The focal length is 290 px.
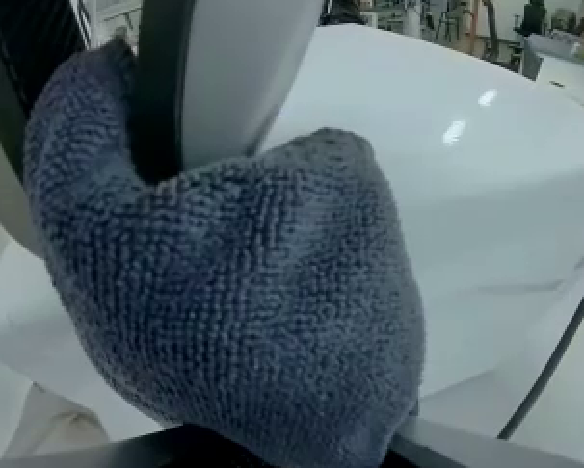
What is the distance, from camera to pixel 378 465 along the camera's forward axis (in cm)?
6.3

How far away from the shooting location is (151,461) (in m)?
0.05

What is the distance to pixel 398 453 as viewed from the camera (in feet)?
0.20

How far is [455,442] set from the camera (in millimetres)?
58
